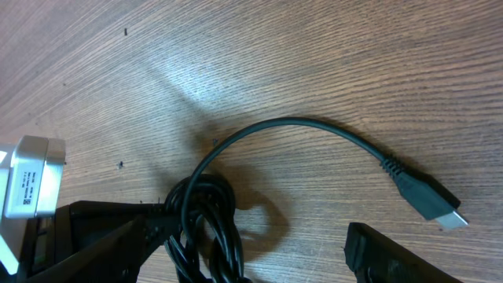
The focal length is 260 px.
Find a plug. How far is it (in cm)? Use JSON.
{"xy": [423, 192], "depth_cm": 14.7}
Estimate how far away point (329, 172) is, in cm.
17.9
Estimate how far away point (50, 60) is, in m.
0.309
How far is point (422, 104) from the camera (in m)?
0.147
